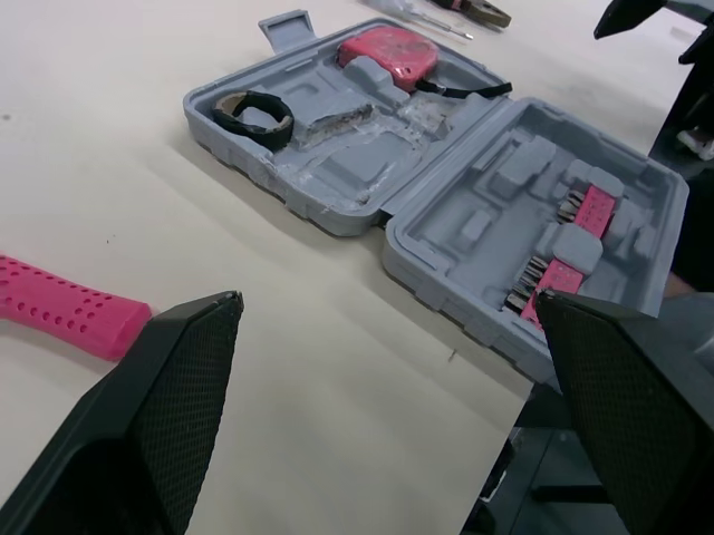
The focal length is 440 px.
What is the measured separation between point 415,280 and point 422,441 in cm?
6.5

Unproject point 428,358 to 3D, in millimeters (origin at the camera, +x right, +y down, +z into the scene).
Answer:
(30, 37, 183)

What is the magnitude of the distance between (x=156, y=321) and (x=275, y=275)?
0.396 feet

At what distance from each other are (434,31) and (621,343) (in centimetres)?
40.8

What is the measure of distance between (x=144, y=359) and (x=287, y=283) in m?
0.128

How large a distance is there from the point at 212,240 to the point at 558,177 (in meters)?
0.207

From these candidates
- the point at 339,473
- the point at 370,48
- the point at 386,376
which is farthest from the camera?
the point at 370,48

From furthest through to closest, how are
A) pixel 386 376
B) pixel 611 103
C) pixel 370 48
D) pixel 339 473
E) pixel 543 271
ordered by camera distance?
pixel 611 103 > pixel 370 48 > pixel 543 271 > pixel 386 376 > pixel 339 473

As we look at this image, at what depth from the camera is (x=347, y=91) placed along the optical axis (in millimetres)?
269

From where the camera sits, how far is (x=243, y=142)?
0.702 feet

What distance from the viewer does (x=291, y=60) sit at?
0.275 metres

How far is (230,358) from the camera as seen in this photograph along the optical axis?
9.4cm

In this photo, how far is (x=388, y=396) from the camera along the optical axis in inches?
6.67

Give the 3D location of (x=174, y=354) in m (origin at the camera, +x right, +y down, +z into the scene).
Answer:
(-0.028, 0.013, 0.066)

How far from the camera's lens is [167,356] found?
65 millimetres

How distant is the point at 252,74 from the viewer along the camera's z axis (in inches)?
10.13

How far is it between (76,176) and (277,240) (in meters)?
0.104

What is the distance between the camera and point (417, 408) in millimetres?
169

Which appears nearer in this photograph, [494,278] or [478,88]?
[494,278]

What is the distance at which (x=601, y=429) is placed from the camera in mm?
75

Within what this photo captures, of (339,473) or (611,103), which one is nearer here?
(339,473)

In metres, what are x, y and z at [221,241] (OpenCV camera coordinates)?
(-0.062, -0.013, 0.201)

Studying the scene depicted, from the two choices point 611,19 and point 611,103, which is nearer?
point 611,19
